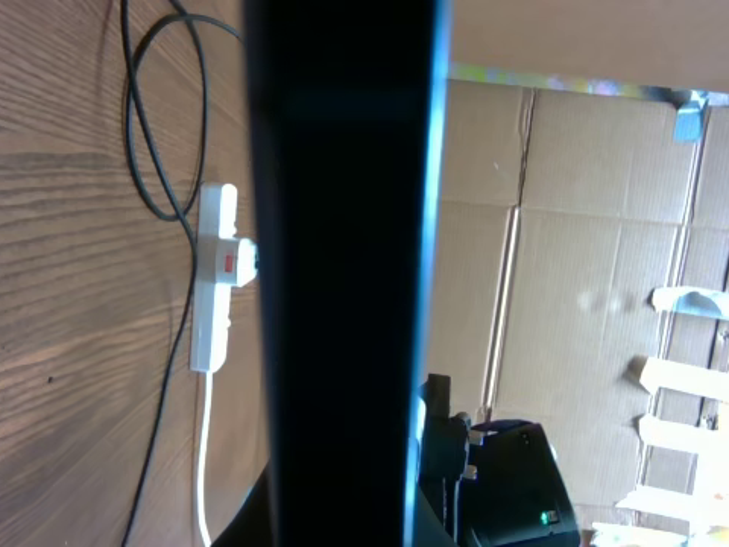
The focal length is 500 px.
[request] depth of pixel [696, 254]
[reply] 90.3 centimetres
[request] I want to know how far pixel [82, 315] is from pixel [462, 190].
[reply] 71.7 centimetres
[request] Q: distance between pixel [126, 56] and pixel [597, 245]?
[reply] 82.6 centimetres
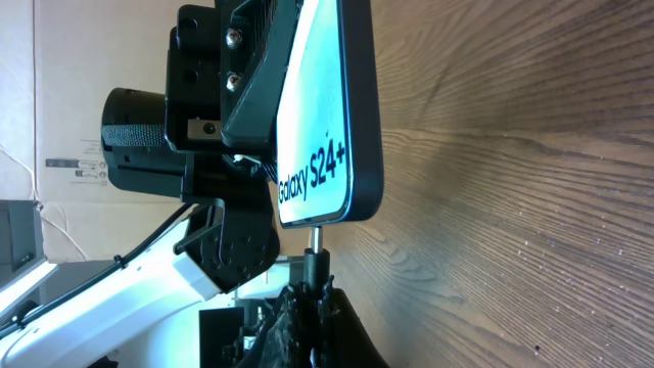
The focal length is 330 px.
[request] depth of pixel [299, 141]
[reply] 10.2 centimetres
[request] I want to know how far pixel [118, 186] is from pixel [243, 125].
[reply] 14.7 centimetres
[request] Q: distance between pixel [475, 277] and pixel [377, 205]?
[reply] 28.4 centimetres
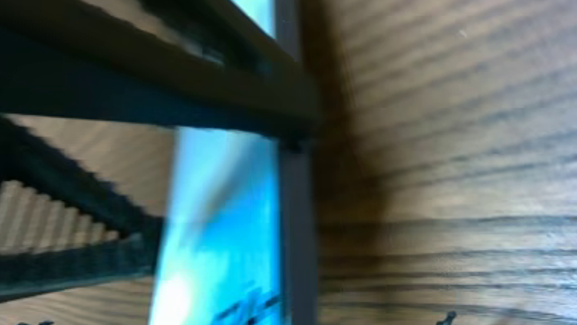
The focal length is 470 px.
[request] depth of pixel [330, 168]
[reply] 15.6 centimetres
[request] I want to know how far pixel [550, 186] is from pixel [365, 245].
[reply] 5.1 centimetres
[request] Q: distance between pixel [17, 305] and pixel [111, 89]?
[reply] 31.0 centimetres
